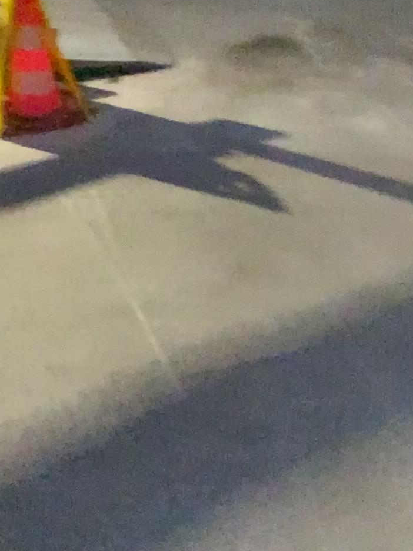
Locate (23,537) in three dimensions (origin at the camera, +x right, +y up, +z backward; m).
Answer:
(-0.34, -0.49, -1.74)

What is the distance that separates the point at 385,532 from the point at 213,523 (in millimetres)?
326

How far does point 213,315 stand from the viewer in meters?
2.33

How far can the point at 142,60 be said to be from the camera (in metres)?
3.77

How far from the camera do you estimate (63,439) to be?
1.96 m

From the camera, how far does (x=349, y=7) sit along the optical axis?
15.1 feet

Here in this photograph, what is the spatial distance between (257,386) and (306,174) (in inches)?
43.3

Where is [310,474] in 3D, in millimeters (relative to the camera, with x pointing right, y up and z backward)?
(210, -403, -1871)

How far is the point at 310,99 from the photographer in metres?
3.56

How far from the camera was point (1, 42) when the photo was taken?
3135mm

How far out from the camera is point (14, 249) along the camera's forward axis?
2603 millimetres

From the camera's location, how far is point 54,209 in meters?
2.79

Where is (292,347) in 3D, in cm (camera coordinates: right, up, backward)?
(21, -17, -223)

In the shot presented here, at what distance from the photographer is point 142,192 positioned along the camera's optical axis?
114 inches
